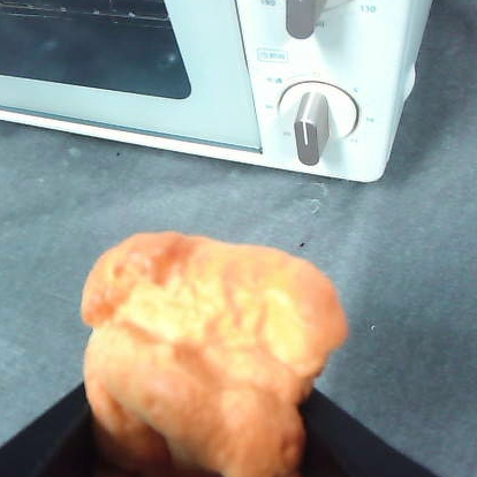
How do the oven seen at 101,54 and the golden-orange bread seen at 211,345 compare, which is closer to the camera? golden-orange bread
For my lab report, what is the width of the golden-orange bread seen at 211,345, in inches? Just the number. 1.6
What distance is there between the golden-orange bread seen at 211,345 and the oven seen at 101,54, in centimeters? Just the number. 34.7
